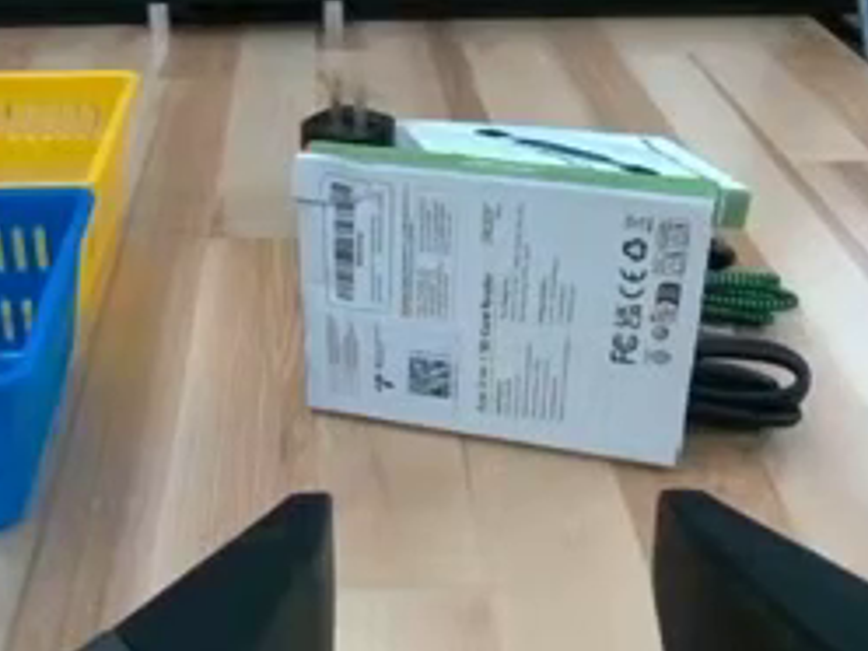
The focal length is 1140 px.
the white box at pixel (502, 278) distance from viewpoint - 0.324 m
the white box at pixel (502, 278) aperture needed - 0.116 m
